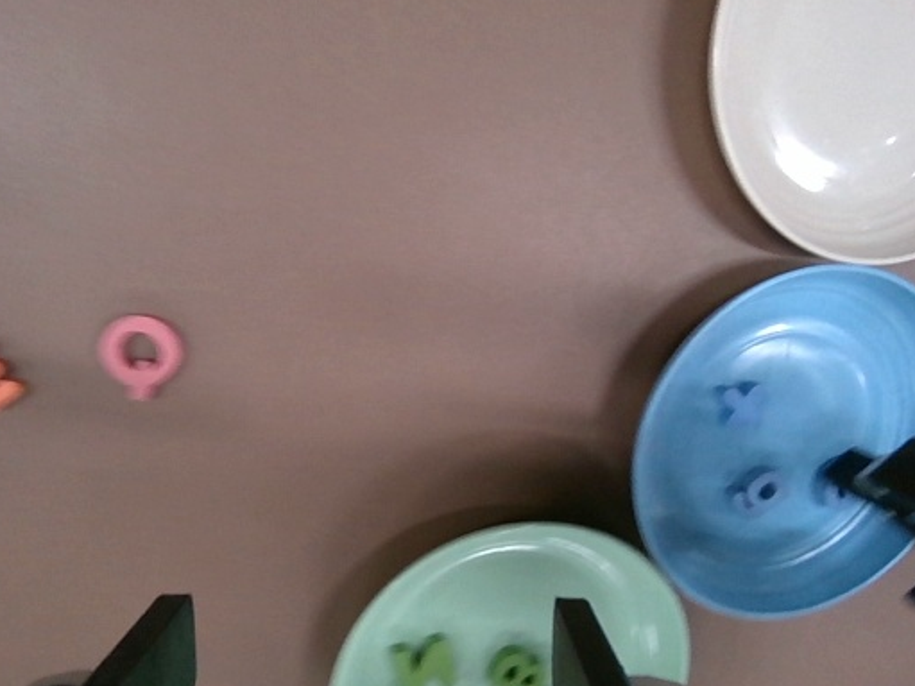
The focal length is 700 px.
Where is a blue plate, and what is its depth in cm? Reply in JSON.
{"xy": [833, 359], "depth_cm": 38.0}
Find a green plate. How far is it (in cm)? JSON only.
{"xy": [484, 591], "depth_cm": 37.7}
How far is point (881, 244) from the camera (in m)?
0.36
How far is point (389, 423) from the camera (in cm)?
35.0
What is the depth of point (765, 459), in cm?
38.9
